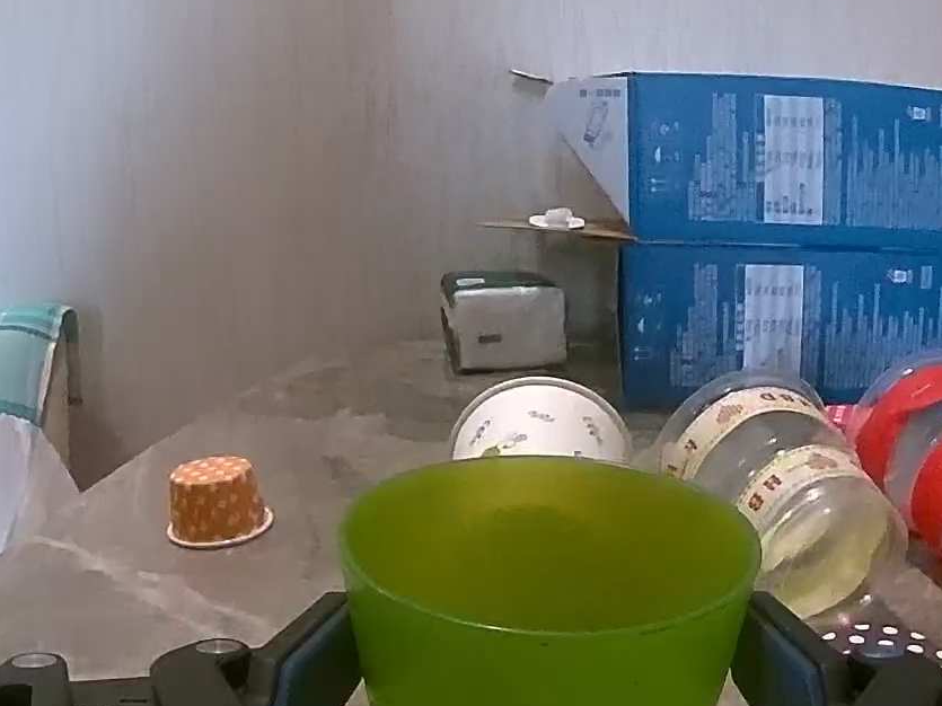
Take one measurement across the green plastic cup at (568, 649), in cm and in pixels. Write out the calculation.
True size ≈ 5.4 cm
Edge pixels: (359, 649), (733, 649)
Size in pixels = 733 - 359 = 374 px
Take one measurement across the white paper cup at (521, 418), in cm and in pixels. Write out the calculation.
True size ≈ 5.9 cm
Edge pixels: (460, 417), (622, 420)
Size in pixels = sqrt((622 - 460)^2 + (420 - 417)^2) = 162 px
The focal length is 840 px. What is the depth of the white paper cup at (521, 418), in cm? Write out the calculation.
Depth = focal length * true size / size in pixels = 840 * 5.9 / 162 = 30.6 cm
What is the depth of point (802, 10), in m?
0.669
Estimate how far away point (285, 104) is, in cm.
71.4
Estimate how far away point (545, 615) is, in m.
0.163
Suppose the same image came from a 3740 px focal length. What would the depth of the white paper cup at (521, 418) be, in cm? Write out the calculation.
Depth = focal length * true size / size in pixels = 3740 * 5.9 / 162 = 136.2 cm
